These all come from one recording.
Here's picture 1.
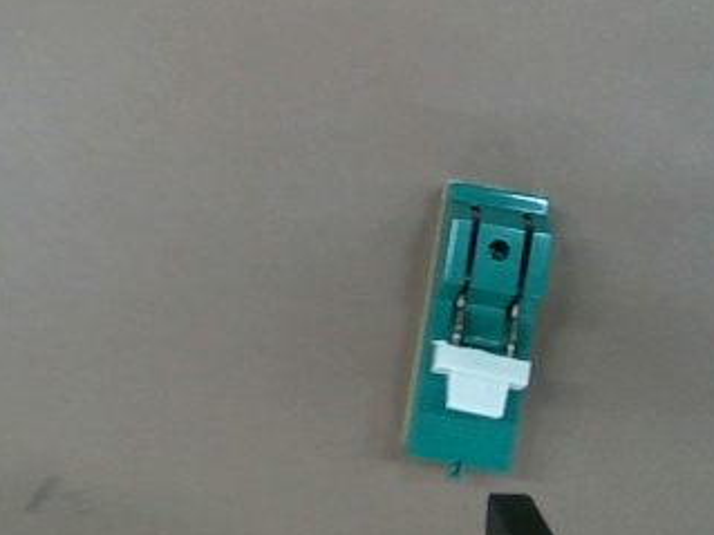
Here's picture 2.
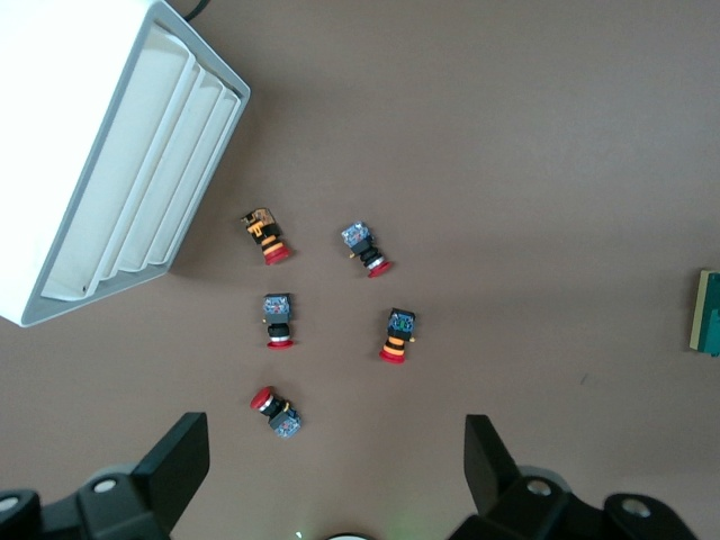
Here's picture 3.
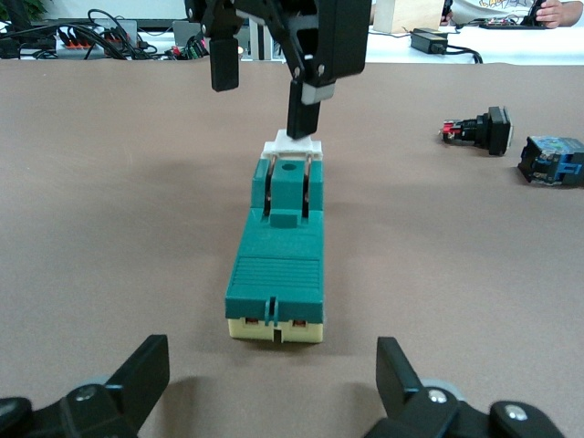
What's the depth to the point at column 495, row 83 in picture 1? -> 406 mm
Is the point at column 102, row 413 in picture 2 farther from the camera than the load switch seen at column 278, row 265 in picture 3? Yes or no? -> yes
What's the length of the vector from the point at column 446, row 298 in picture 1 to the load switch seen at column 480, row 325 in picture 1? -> 18 mm
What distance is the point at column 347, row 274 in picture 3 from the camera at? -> 206 mm
